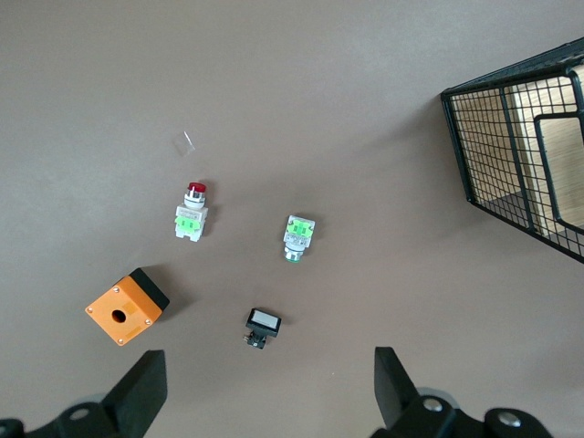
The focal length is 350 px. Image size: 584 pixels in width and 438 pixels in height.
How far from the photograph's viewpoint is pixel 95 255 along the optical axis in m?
0.555

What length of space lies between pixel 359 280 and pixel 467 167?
220 millimetres

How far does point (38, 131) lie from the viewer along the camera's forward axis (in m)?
0.503

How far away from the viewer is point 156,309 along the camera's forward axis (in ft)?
1.740

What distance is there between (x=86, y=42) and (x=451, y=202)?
0.539m

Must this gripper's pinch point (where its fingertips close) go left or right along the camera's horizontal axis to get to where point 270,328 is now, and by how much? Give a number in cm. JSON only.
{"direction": "left", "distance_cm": 2.6}

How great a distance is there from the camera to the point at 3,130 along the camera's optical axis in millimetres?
505

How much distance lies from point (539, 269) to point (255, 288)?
1.391ft

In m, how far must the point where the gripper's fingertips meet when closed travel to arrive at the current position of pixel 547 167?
0.278

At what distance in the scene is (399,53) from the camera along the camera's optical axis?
0.445 meters

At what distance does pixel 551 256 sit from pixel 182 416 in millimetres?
666

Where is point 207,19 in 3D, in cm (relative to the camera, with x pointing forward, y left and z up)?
(44.7, 11.1, 25.9)

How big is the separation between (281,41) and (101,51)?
0.240 meters

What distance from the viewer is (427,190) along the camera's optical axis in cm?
49.3

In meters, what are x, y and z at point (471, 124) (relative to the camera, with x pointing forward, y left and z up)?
(0.409, -0.206, 0.115)

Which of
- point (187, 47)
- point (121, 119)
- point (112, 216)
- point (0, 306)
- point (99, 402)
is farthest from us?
point (0, 306)

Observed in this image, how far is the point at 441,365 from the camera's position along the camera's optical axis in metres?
0.573

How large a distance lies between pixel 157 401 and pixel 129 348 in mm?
534

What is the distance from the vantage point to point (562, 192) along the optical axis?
324 millimetres

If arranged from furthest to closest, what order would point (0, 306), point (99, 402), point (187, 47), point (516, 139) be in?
point (0, 306) → point (187, 47) → point (516, 139) → point (99, 402)

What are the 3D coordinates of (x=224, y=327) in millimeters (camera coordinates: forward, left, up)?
(578, 114, -170)

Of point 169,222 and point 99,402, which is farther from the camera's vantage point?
point 169,222

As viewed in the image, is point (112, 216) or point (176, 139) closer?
point (176, 139)

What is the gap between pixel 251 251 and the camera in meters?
0.536

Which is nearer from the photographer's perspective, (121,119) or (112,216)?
(121,119)

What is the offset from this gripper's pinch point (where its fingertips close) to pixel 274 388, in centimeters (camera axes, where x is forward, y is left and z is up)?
(44.2, 2.5, -22.3)

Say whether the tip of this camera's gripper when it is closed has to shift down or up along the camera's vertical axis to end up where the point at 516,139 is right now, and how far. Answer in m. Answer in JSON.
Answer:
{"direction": "up", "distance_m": 0.139}
